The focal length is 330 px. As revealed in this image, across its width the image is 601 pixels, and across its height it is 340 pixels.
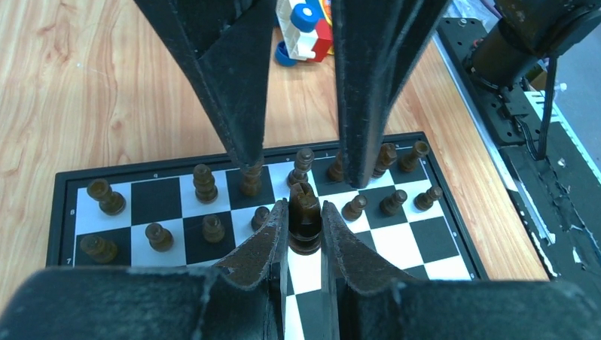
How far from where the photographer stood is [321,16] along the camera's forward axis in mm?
344

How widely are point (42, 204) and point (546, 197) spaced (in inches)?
18.41

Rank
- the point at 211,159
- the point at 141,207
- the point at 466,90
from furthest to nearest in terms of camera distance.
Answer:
the point at 466,90, the point at 211,159, the point at 141,207

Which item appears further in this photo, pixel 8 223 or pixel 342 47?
pixel 8 223

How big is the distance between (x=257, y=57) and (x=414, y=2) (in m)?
0.064

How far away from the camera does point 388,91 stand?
86 millimetres

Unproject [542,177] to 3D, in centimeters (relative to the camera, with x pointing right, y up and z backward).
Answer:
(26.5, -0.8, -34.5)

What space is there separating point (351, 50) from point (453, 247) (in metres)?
0.244

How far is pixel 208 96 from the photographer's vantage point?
10.2 centimetres

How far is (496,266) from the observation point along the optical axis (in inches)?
11.35

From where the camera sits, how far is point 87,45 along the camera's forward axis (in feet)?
1.087

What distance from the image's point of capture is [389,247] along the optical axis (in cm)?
25.9

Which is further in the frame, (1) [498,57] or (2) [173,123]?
(1) [498,57]

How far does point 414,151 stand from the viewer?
0.276m

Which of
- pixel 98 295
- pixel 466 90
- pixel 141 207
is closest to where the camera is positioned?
pixel 98 295

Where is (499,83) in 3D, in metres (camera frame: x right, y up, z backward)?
(0.234, 0.101, -0.373)

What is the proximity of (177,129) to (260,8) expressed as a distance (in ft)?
0.700

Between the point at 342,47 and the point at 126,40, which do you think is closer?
the point at 342,47

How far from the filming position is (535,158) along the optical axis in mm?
346

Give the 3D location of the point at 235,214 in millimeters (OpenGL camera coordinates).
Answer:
(-50, -35, -252)

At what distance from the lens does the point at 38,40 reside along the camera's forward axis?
0.324 metres

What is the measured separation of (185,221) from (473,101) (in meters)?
0.343

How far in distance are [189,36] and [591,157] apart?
0.462 m
